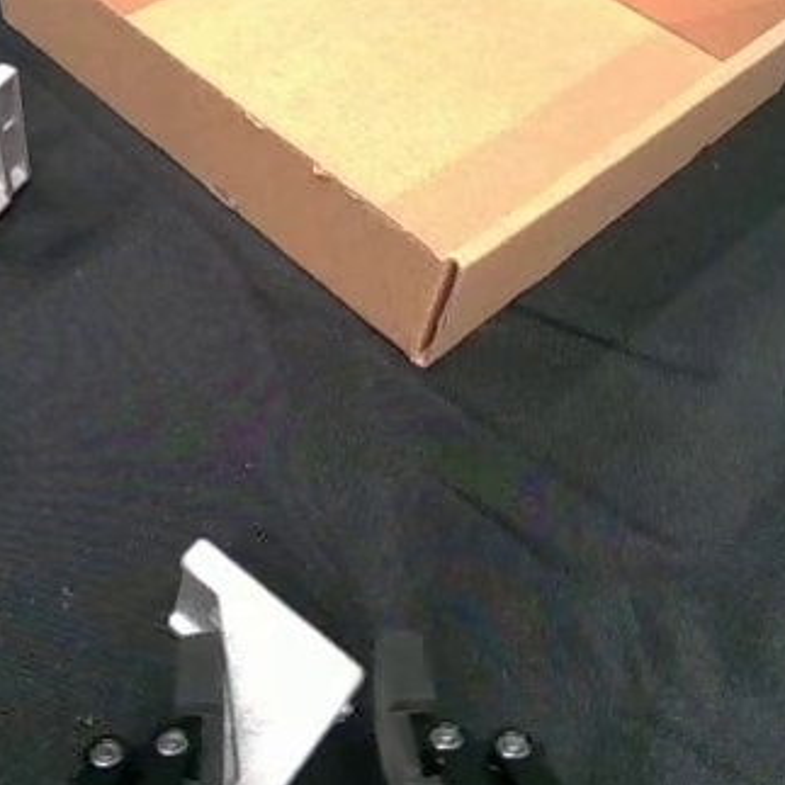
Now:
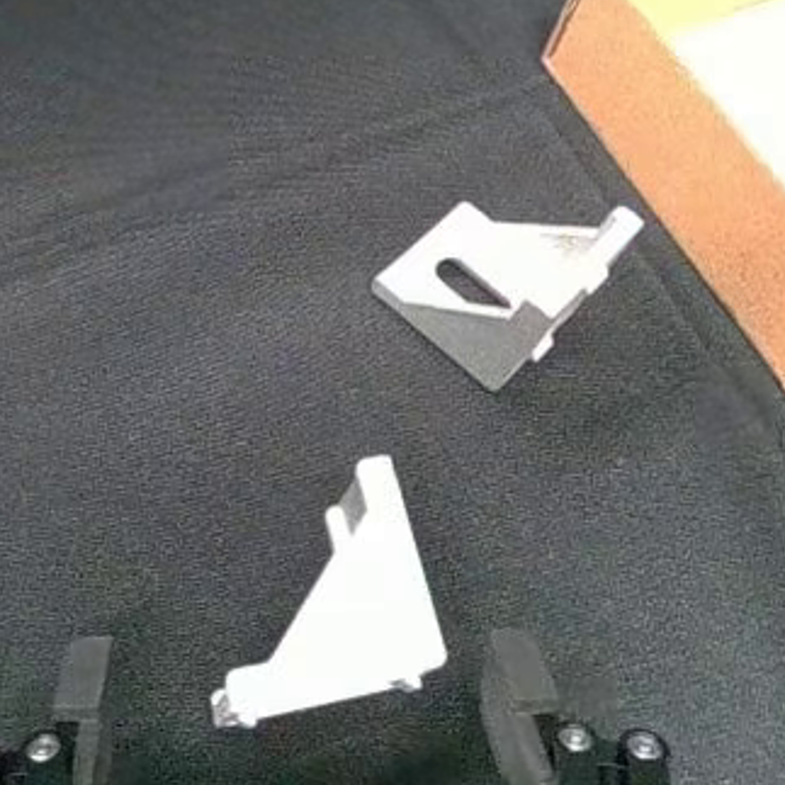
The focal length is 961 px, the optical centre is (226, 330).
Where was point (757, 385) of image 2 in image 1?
[189, 195]
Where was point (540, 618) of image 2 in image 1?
[15, 393]
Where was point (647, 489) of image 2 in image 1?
[103, 285]
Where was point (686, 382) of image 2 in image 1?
[133, 206]
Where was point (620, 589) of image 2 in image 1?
[83, 357]
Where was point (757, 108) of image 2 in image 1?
[181, 15]
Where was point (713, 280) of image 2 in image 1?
[147, 132]
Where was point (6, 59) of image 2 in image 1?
out of view
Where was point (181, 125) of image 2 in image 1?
out of view
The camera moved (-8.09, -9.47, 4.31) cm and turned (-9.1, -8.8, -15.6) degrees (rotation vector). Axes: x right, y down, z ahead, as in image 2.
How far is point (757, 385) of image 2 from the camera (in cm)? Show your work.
Match in image 1: (189, 195)
Lens distortion: small
Without the rotation = (189, 195) rotated by (9.1, 8.8, 15.6) degrees = (398, 49)
Parallax in x = 398 - 757 = -359 px
Pixels from centre = 398 - 226 = 172 px
Depth = (focal length * move right - pixels from centre * move ahead) / parallax = (961 * (-8.09) - 172 * 4.31) / (-359) = (-7774.49 - 741.32) / (-359) = -8515.81 / (-359) = 23.7 cm
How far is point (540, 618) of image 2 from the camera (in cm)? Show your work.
Match in image 1: (15, 393)
Lens distortion: small
Without the rotation = (15, 393) rotated by (9.1, 8.8, 15.6) degrees = (175, 203)
Parallax in y = 203 - 618 = -415 px
Pixels from centre = 203 - 330 = -127 px
Depth = (focal length * move down - pixels from centre * move ahead) / parallax = (961 * (-9.47) - (-127) * 4.31) / (-415) = (-9100.67 - (-547.37)) / (-415) = -8553.3 / (-415) = 20.6 cm
